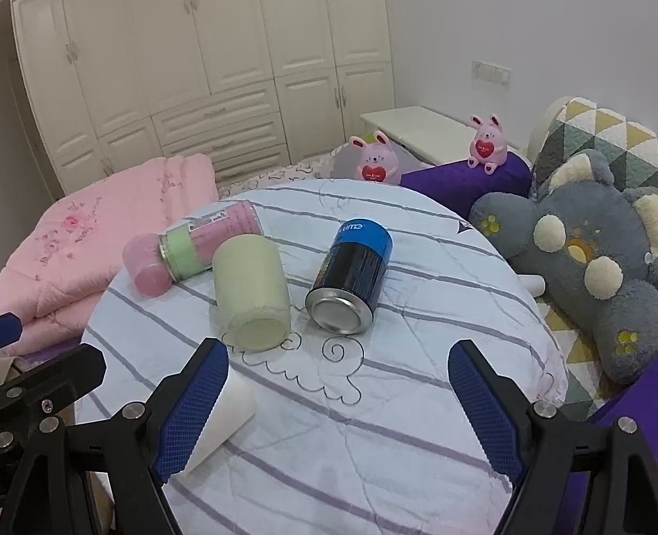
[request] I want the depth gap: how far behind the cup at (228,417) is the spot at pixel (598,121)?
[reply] About 388 millimeters
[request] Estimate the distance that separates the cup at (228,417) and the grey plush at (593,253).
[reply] About 736 millimeters
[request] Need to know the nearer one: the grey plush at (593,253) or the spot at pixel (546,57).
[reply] The grey plush at (593,253)
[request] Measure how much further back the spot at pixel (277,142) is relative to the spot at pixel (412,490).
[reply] About 1789 millimeters
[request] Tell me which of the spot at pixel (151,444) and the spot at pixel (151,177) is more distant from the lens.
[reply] The spot at pixel (151,177)
